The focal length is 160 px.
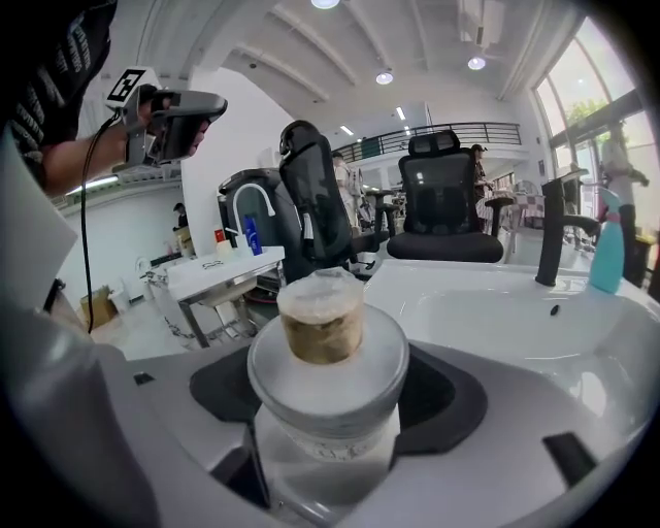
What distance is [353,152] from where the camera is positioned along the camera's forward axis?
221.39 inches

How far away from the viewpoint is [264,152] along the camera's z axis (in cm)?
216.2

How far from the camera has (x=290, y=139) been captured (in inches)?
28.22

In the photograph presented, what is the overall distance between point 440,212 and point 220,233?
149.3 cm

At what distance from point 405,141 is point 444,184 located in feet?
19.26

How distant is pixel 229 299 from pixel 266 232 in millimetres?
615

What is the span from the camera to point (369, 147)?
17.355 feet

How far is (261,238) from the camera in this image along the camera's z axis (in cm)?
109.3

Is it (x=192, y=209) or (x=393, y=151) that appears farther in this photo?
(x=393, y=151)

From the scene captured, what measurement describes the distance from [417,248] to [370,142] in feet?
21.87

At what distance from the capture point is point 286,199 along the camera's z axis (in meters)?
1.13

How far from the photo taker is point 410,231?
992 millimetres

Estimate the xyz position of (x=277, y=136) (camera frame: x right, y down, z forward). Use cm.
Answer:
(-102.0, -239.8, 240.3)

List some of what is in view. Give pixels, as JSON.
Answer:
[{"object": "sink basin", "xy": [494, 309]}, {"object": "bottle", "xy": [325, 355]}]

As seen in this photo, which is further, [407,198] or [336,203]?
[407,198]

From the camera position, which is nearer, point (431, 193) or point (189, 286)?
point (189, 286)

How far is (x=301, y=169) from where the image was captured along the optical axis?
786 millimetres

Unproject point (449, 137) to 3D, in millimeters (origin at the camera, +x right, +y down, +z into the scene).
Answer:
(777, -827, 714)
